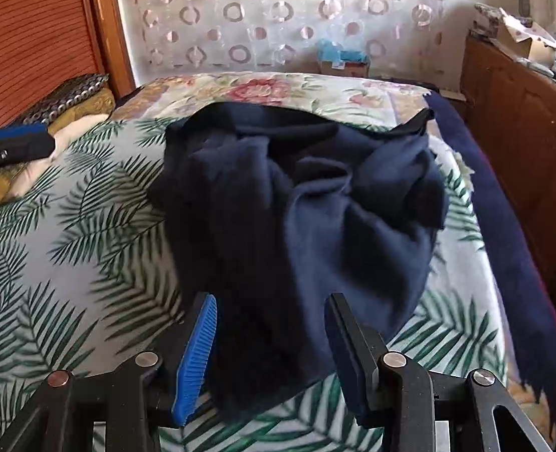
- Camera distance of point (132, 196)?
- 32.7 centimeters
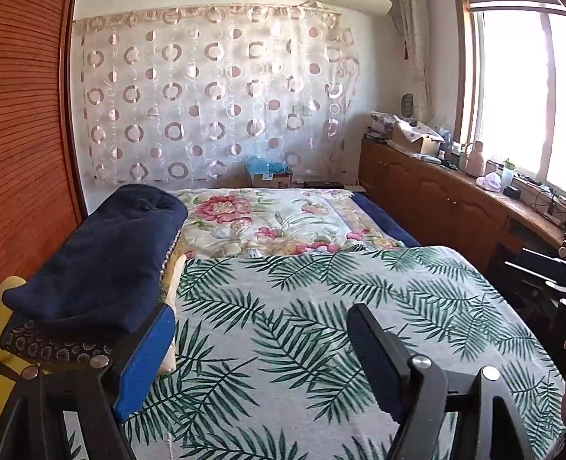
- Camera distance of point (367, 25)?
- 166.3 centimeters
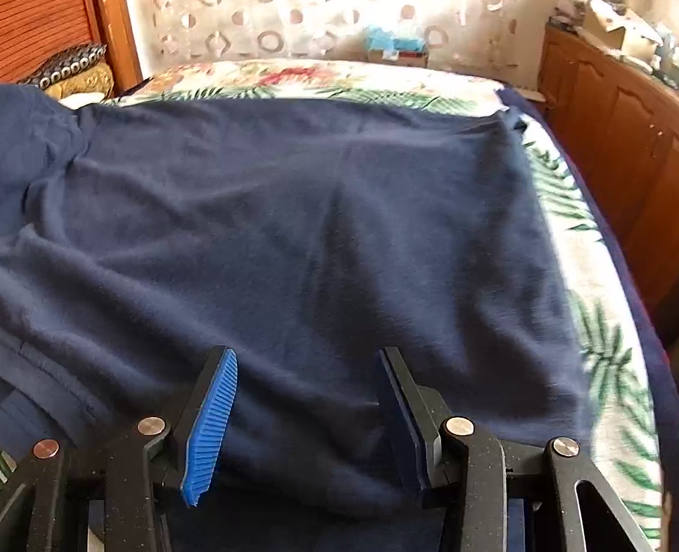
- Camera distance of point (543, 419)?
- 10.5 centimeters
